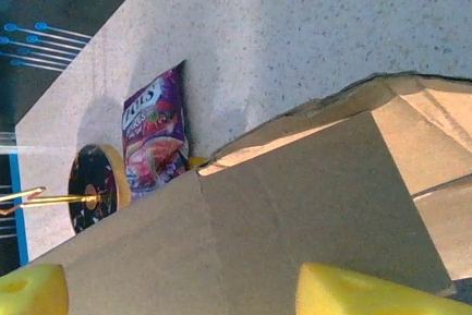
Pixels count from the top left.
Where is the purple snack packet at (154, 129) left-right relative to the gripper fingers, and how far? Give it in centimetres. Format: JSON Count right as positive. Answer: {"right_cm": -2.6}
